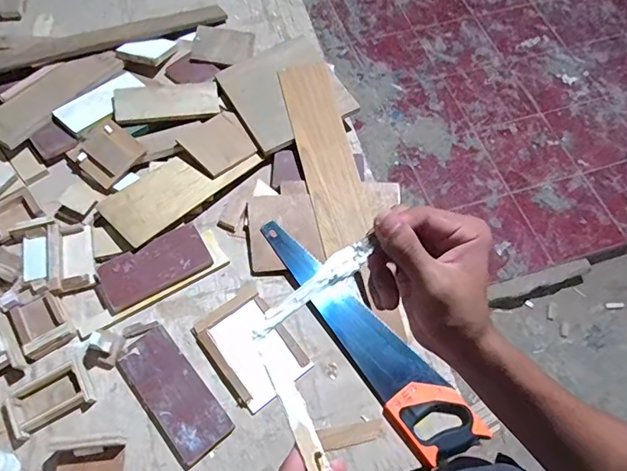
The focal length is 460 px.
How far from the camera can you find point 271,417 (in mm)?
765

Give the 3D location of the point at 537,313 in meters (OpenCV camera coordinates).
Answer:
(0.755, 0.262, 1.537)

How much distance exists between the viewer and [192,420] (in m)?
0.74

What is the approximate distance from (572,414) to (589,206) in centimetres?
155.7

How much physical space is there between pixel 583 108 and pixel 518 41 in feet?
1.44

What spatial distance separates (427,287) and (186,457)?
600mm

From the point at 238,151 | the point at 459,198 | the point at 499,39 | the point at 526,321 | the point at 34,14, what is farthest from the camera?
the point at 499,39

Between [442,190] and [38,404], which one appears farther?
[442,190]

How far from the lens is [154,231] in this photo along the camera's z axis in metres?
0.86

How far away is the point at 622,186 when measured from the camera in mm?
1683

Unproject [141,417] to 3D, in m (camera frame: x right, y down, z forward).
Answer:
(-0.284, 0.301, 0.754)

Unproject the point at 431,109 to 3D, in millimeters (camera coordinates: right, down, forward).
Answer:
(485, -516, 1870)

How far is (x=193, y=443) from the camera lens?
727 millimetres

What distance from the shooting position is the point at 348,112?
0.98m

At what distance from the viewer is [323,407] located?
77.8cm

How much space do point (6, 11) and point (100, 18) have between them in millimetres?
244

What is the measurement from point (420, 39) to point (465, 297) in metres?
2.00

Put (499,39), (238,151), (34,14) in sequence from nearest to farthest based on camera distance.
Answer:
1. (238,151)
2. (34,14)
3. (499,39)

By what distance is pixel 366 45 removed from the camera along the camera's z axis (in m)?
2.02

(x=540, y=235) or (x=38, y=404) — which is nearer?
(x=38, y=404)

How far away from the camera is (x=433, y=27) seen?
2.08m

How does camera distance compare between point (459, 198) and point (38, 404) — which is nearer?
point (38, 404)

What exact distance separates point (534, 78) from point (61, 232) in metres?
1.89
